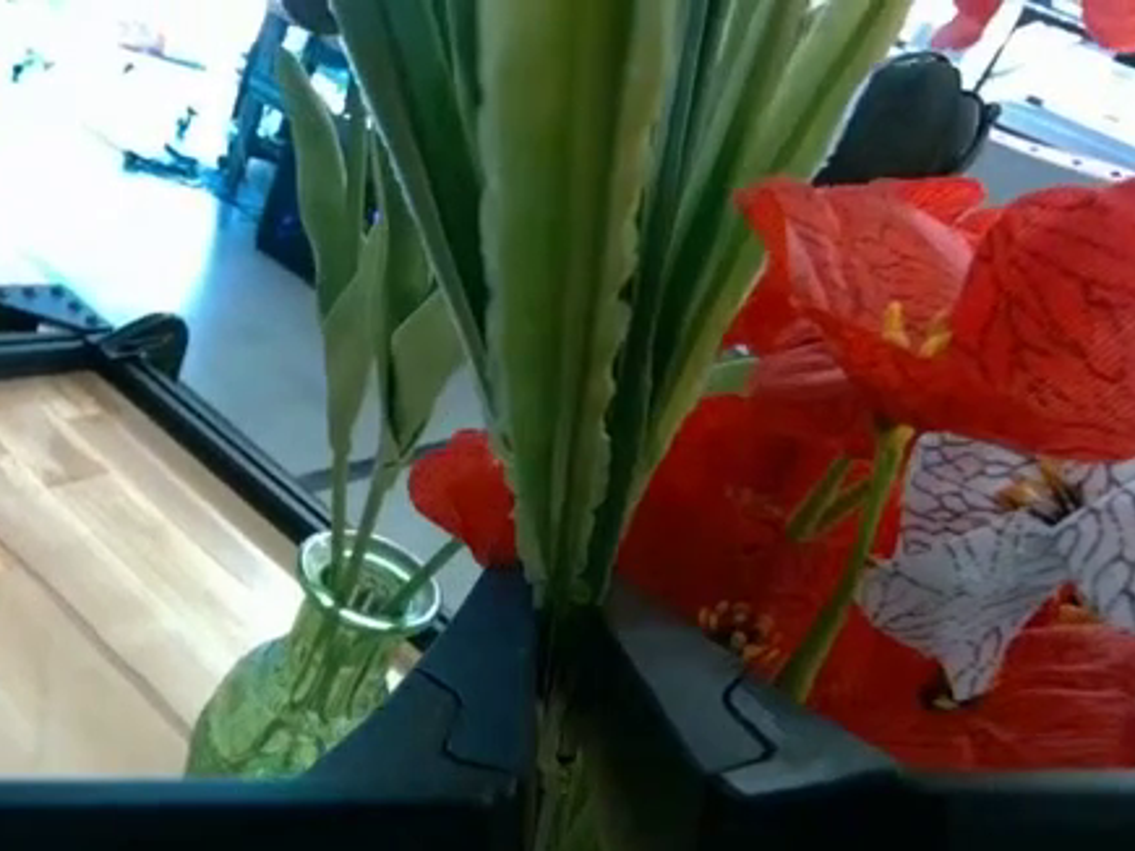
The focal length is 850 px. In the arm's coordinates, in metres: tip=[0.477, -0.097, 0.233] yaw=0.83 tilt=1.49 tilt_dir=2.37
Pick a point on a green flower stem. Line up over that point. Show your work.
Green flower stem: pixel (802, 523)
Where the gripper would land: (570, 607)
Error right in the image ≈ 0.023 m
Error up in the image ≈ 0.002 m
Image right, in the arm's axes = (cos(yaw), sin(yaw)) = (cos(0.83), sin(0.83)) = (0.675, 0.738)
Image up, in the arm's axes = (-sin(yaw), cos(yaw)) = (-0.738, 0.675)
Move = error right × image right + error up × image up = 0.023 × (0.675, 0.738) + 0.002 × (-0.738, 0.675) = (0.014, 0.018) m
Target = tip + move = (0.477, -0.097) + (0.014, 0.018) = (0.491, -0.079) m
Length of the move = √(0.014² + 0.018²) = 0.023 m
Already lined up (within 0.02 m)? 0.023 ≥ 0.02, so no
